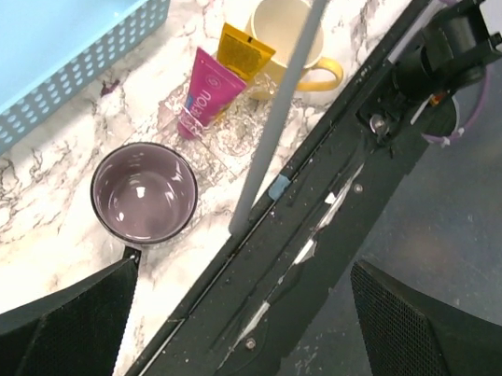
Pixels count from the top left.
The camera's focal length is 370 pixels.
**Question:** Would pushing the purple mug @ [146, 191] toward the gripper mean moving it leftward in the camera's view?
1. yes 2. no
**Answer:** 2. no

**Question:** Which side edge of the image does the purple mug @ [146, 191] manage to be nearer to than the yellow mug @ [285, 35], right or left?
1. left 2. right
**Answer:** 1. left

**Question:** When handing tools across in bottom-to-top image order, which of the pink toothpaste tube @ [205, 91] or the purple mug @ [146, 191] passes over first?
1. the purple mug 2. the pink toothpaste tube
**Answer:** 1. the purple mug

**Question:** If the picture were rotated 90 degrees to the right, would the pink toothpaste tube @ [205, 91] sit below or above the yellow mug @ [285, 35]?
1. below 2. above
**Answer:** 2. above

